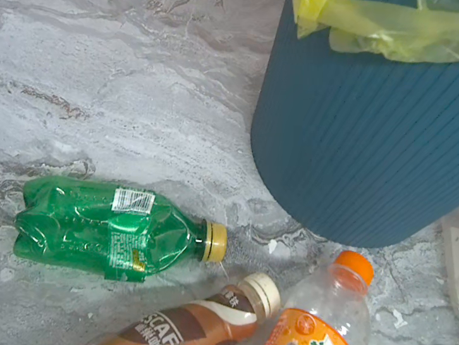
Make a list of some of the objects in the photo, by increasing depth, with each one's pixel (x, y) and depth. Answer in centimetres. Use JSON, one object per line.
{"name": "green plastic bottle", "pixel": [116, 232], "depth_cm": 32.2}
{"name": "clear bottle orange cap", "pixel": [352, 260], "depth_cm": 33.4}

